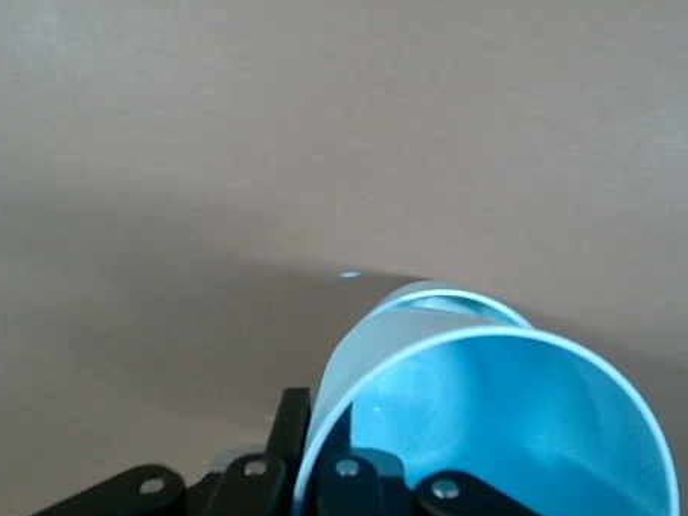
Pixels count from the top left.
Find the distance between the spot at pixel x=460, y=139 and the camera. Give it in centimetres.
About 26.4 centimetres.

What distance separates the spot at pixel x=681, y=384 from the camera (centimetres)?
The depth is 26.9 centimetres.

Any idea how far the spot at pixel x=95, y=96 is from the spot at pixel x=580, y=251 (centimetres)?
23.8 centimetres

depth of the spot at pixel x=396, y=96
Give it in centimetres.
Looks like 26.4 centimetres.

